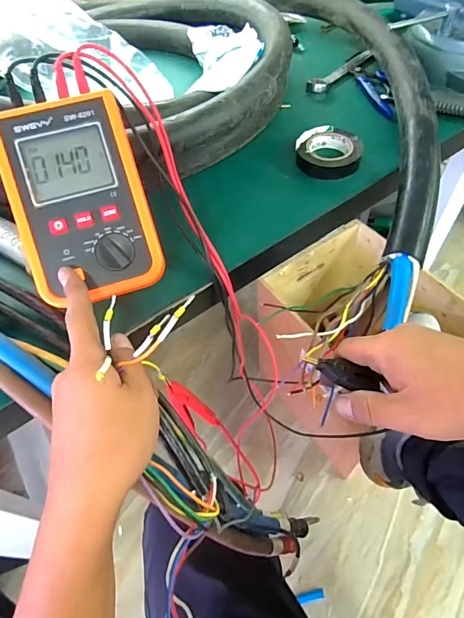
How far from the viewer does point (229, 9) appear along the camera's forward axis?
0.580 meters

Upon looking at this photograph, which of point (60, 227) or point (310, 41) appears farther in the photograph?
point (310, 41)

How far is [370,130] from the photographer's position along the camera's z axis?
491 millimetres

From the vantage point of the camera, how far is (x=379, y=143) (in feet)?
1.554

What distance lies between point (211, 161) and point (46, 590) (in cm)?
39.6

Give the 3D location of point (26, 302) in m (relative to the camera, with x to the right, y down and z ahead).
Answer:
(-0.177, -0.006, 0.348)

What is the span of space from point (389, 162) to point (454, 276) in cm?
112.3

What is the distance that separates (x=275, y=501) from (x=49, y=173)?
97.3 centimetres

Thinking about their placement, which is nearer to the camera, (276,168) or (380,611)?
(276,168)

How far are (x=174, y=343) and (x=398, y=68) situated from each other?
96.3cm

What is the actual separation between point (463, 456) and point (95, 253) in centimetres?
41.5

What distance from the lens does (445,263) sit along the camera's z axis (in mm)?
1438

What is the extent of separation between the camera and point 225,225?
40.9cm

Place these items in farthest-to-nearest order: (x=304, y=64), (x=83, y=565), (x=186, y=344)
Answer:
(x=186, y=344) → (x=304, y=64) → (x=83, y=565)

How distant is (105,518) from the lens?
0.791ft

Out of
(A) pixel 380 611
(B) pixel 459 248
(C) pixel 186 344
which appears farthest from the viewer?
(B) pixel 459 248

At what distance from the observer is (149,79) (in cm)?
58.2

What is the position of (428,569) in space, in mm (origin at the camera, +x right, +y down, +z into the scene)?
(452, 600, 955)

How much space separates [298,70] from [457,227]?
1.230m

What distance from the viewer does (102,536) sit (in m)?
0.241

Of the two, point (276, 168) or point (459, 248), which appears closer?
point (276, 168)

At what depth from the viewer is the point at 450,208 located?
2.902 feet

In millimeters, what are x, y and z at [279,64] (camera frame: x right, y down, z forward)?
(55, -282, 451)
